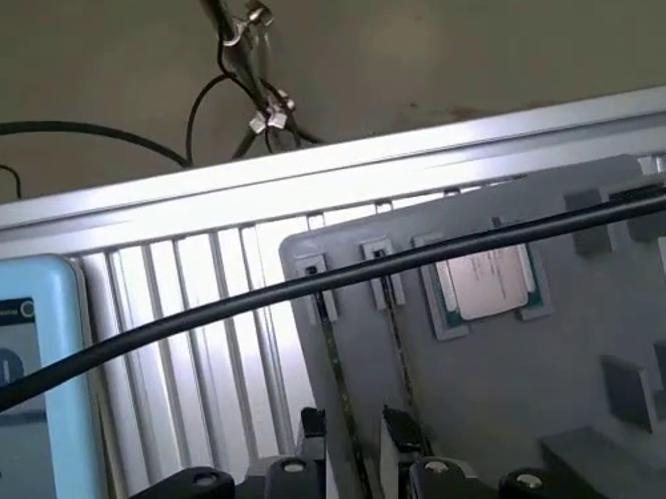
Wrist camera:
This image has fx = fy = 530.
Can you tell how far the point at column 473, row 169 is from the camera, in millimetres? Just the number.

303

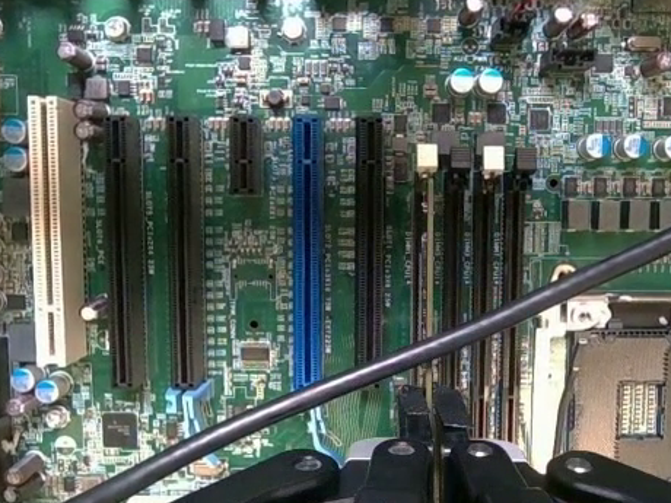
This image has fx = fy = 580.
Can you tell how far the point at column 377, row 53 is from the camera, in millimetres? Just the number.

192

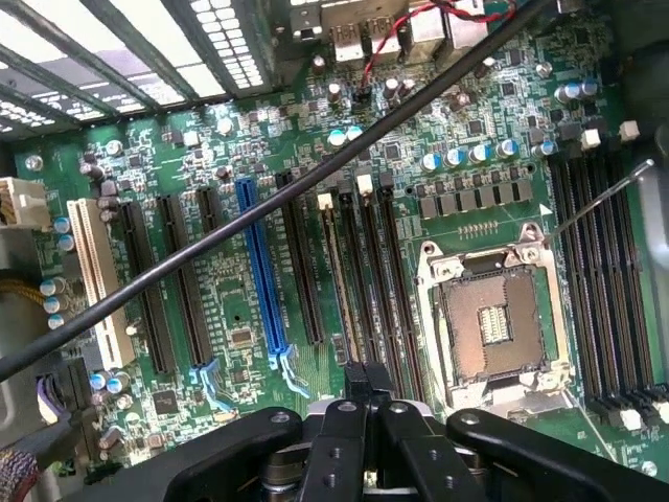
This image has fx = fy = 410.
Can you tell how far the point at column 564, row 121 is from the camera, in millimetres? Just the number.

218

